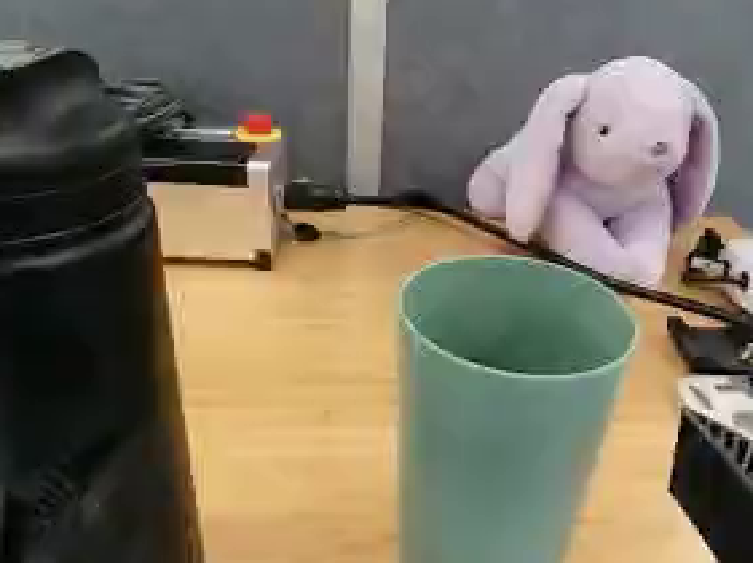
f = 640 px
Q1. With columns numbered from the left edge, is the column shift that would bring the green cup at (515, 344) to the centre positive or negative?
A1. negative

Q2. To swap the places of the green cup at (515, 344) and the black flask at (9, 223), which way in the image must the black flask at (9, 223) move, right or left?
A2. right

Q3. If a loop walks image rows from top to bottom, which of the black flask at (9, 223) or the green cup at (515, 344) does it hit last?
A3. the green cup

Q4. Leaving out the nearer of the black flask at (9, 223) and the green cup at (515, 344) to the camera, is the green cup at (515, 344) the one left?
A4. yes

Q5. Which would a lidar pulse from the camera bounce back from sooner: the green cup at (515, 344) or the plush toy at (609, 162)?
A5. the green cup

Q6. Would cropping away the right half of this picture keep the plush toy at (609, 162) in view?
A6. no

